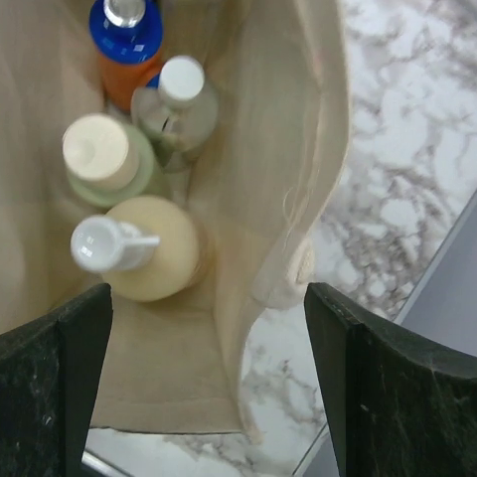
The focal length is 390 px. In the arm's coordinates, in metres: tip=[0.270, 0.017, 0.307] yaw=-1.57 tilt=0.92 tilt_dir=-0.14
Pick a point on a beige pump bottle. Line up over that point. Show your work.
Beige pump bottle: at (162, 263)
Spot straight below the gripper: (177, 270)
Gap right in the image ~ -0.011 m
Gap up in the image ~ 0.005 m
Image right, in the arm's axes = (cos(yaw), sin(yaw)) = (cos(-1.57), sin(-1.57)) = (0.001, -1.000)
Image up, in the arm's axes = (-sin(yaw), cos(yaw)) = (1.000, 0.001)
Move = gap right * image right + gap up * image up = -0.011 * (0.001, -1.000) + 0.005 * (1.000, 0.001) = (0.005, 0.011) m
New position = tip + move = (0.270, 0.017) + (0.005, 0.011) = (0.275, 0.028) m
Distance to move = sqrt(0.005**2 + 0.011**2) = 0.012 m
Already lined up (within 0.02 m)? 0.012 < 0.02, so yes
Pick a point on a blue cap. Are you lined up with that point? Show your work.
Blue cap: at (133, 45)
Spot straight below the gripper: (177, 270)
Gap right in the image ~ -0.033 m
Gap up in the image ~ 0.166 m
Image right, in the arm's axes = (cos(yaw), sin(yaw)) = (cos(-1.57), sin(-1.57)) = (0.001, -1.000)
Image up, in the arm's axes = (-sin(yaw), cos(yaw)) = (1.000, 0.001)
Move = gap right * image right + gap up * image up = -0.033 * (0.001, -1.000) + 0.166 * (1.000, 0.001) = (0.166, 0.033) m
New position = tip + move = (0.270, 0.017) + (0.166, 0.033) = (0.436, 0.050) m
Distance to move = sqrt(0.166**2 + 0.033**2) = 0.169 m
Lined up (within 0.02 m)? 0.169 >= 0.02, so no
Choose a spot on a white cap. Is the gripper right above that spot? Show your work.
White cap: at (98, 151)
Spot straight below the gripper: (177, 270)
Gap right in the image ~ -0.056 m
Gap up in the image ~ 0.084 m
Image right, in the arm's axes = (cos(yaw), sin(yaw)) = (cos(-1.57), sin(-1.57)) = (0.001, -1.000)
Image up, in the arm's axes = (-sin(yaw), cos(yaw)) = (1.000, 0.001)
Move = gap right * image right + gap up * image up = -0.056 * (0.001, -1.000) + 0.084 * (1.000, 0.001) = (0.084, 0.056) m
New position = tip + move = (0.270, 0.017) + (0.084, 0.056) = (0.354, 0.073) m
Distance to move = sqrt(0.084**2 + 0.056**2) = 0.101 m
Lined up (within 0.02 m)? 0.101 >= 0.02, so no
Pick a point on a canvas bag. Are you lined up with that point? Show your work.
Canvas bag: at (1, 70)
Spot straight below the gripper: (177, 270)
Gap right in the image ~ -0.120 m
Gap up in the image ~ 0.137 m
Image right, in the arm's axes = (cos(yaw), sin(yaw)) = (cos(-1.57), sin(-1.57)) = (0.001, -1.000)
Image up, in the arm's axes = (-sin(yaw), cos(yaw)) = (1.000, 0.001)
Move = gap right * image right + gap up * image up = -0.120 * (0.001, -1.000) + 0.137 * (1.000, 0.001) = (0.137, 0.120) m
New position = tip + move = (0.270, 0.017) + (0.137, 0.120) = (0.407, 0.137) m
Distance to move = sqrt(0.137**2 + 0.120**2) = 0.182 m
Lined up (within 0.02 m)? 0.182 >= 0.02, so no
